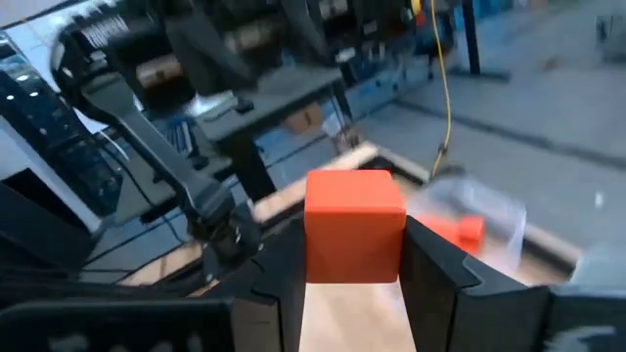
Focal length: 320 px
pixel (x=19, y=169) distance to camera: 265 cm
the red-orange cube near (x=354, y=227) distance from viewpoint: 9 cm
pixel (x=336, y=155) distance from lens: 272 cm
